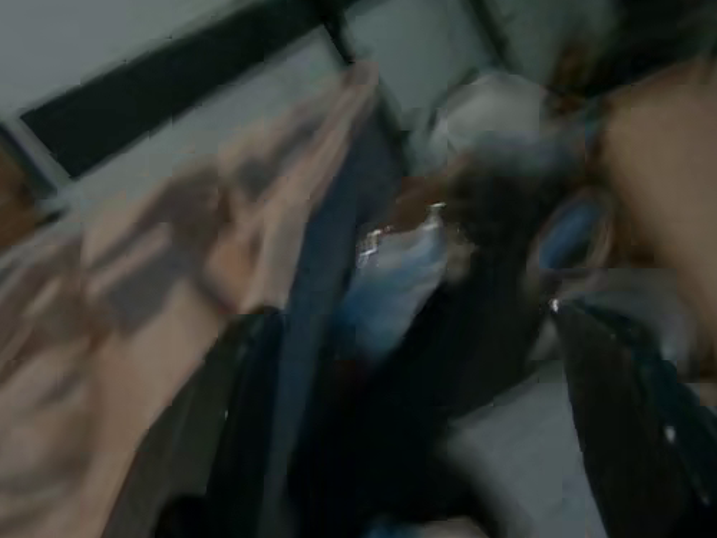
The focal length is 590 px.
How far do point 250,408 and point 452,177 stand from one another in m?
0.308

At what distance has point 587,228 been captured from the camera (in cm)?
28.7

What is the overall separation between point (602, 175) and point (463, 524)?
0.210 meters

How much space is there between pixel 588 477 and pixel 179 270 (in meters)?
0.190

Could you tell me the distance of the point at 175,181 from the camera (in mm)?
320

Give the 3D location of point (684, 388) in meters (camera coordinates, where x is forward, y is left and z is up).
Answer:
(0.079, -0.044, -0.016)

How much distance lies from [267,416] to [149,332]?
144 millimetres

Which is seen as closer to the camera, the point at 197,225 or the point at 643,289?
the point at 643,289

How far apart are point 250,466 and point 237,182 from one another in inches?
9.05

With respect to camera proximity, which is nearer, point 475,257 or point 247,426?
point 247,426

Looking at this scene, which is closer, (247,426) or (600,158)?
(247,426)

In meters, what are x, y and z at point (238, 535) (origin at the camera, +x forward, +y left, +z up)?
(0.077, 0.016, -0.035)

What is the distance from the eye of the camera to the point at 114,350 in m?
0.234

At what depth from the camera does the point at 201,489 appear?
0.224ft

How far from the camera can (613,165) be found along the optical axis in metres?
0.308

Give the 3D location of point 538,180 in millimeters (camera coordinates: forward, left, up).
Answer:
(330, -104, 51)

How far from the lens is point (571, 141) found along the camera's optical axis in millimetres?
335

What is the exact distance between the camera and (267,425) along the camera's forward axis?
98mm

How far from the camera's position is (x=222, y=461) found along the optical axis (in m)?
0.075

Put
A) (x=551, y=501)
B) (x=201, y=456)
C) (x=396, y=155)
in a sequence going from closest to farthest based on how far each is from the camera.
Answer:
(x=201, y=456) < (x=551, y=501) < (x=396, y=155)

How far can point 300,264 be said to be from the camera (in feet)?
0.630

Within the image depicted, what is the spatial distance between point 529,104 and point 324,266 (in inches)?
8.04

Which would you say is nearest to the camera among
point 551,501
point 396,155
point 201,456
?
point 201,456
